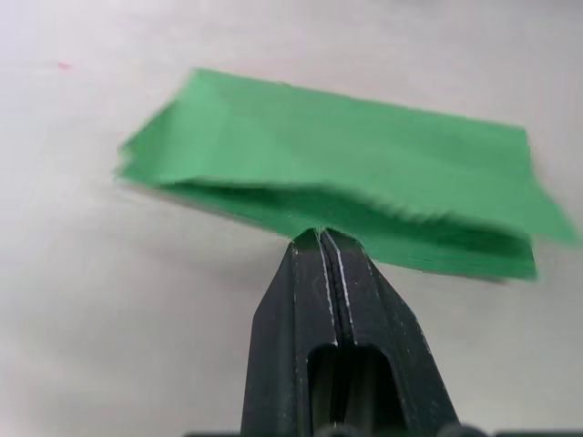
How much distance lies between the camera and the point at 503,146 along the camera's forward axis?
148mm

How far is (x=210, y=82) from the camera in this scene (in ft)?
0.57

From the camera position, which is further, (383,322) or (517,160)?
(517,160)

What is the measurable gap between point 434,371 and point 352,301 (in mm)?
17

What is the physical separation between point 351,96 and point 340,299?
131 mm

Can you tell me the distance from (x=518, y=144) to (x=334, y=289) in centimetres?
12.9

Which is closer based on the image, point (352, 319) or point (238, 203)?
point (352, 319)

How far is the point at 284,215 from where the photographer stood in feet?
0.41

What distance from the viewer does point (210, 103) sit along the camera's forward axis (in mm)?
159

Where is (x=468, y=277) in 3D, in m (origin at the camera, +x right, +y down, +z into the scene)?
(0.057, 0.019, 0.115)

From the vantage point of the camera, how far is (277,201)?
0.13m

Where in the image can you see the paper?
[345,165]

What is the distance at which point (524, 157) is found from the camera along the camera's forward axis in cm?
14.6

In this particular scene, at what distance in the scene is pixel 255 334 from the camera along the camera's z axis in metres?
0.06

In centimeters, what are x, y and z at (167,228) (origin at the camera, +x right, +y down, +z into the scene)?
(-4.6, 0.4, 13.3)

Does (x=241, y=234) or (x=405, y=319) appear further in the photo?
(x=241, y=234)

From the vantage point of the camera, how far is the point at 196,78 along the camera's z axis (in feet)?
0.58
